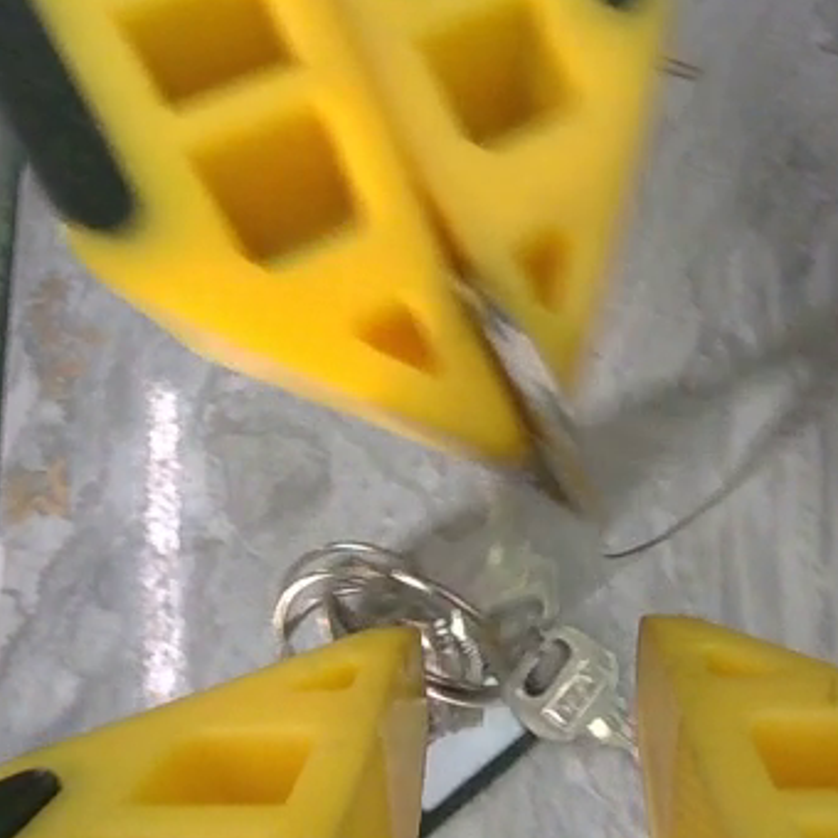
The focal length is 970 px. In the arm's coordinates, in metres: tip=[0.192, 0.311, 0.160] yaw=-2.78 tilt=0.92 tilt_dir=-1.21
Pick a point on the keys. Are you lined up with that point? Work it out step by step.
Keys: pixel (565, 683)
Where the gripper would land, going straight down: (535, 747)
Error right in the image ≈ 0.007 m
Error up in the image ≈ 0.013 m
Image right, in the arm's axes = (cos(yaw), sin(yaw)) = (cos(-2.78), sin(-2.78)) = (-0.935, -0.354)
Image up, in the arm's axes = (-sin(yaw), cos(yaw)) = (0.354, -0.935)
Move = error right · image right + error up · image up = 0.007 · (-0.935, -0.354) + 0.013 · (0.354, -0.935) = (-0.002, -0.015) m
Goal = tip + move = (0.192, 0.311) + (-0.002, -0.015) = (0.190, 0.296) m
Distance to move = √((-0.002)² + (-0.015)²) = 0.015 m
Lined up (within 0.02 m)? 0.015 < 0.02, so yes
